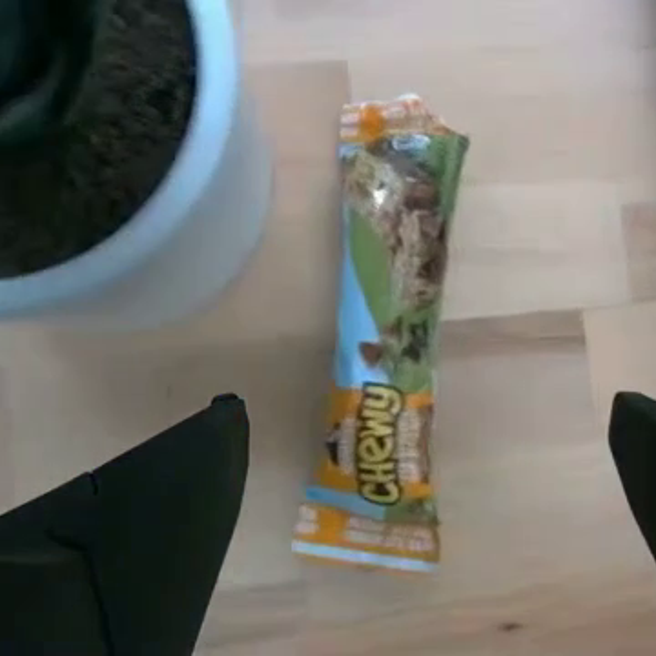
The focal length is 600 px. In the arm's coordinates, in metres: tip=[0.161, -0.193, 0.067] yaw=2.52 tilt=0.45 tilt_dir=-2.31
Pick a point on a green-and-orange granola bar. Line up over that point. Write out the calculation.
Green-and-orange granola bar: at (385, 410)
Spot straight below the gripper: (415, 409)
Gap right in the image ~ -0.009 m
Gap up in the image ~ 0.000 m
Image right, in the arm's axes = (cos(yaw), sin(yaw)) = (cos(2.52), sin(2.52)) = (-0.813, 0.582)
Image up, in the arm's axes = (-sin(yaw), cos(yaw)) = (-0.582, -0.813)
Move = gap right * image right + gap up * image up = -0.009 * (-0.813, 0.582) + 0.000 * (-0.582, -0.813) = (0.007, -0.005) m
Goal = tip + move = (0.161, -0.193) + (0.007, -0.005) = (0.168, -0.198) m
Distance to move = sqrt(0.007**2 + (-0.005)**2) = 0.009 m
Lined up already (within 0.02 m)? 0.009 < 0.02, so yes
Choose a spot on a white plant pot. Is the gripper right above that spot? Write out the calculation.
White plant pot: at (50, 183)
Spot straight below the gripper: (415, 409)
Gap right in the image ~ -0.076 m
Gap up in the image ~ 0.045 m
Image right, in the arm's axes = (cos(yaw), sin(yaw)) = (cos(2.52), sin(2.52)) = (-0.813, 0.582)
Image up, in the arm's axes = (-sin(yaw), cos(yaw)) = (-0.582, -0.813)
Move = gap right * image right + gap up * image up = -0.076 * (-0.813, 0.582) + 0.045 * (-0.582, -0.813) = (0.036, -0.081) m
Goal = tip + move = (0.161, -0.193) + (0.036, -0.081) = (0.197, -0.274) m
Distance to move = sqrt(0.036**2 + (-0.081)**2) = 0.089 m
Lined up (within 0.02 m)? 0.089 >= 0.02, so no
